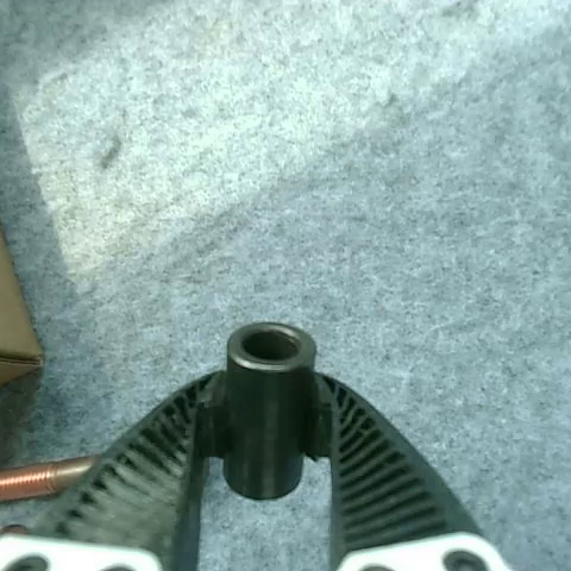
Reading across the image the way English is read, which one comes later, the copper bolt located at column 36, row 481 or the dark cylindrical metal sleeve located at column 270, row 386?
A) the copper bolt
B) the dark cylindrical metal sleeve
B
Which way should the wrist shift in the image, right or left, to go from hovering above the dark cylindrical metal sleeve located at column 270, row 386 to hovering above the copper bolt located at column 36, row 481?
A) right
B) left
B
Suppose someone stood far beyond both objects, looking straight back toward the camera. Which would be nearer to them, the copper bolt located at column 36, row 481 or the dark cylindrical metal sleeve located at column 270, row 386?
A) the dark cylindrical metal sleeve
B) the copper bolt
B
